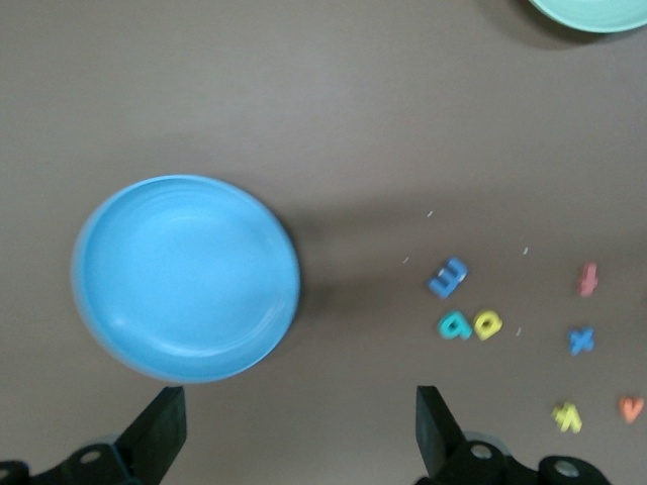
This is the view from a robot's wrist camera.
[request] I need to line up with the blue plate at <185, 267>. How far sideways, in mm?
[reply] 124 mm left, roughly.
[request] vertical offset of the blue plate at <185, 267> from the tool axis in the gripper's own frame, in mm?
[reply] You'd move 25 mm up.
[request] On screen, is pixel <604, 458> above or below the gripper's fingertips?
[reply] Pixel <604, 458> appears below the gripper's fingertips in the shot.
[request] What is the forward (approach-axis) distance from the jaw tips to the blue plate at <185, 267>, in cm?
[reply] About 20.9 cm along the axis.
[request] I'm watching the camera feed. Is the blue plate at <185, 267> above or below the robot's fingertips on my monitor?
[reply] In the image, the blue plate at <185, 267> is above the robot's fingertips.
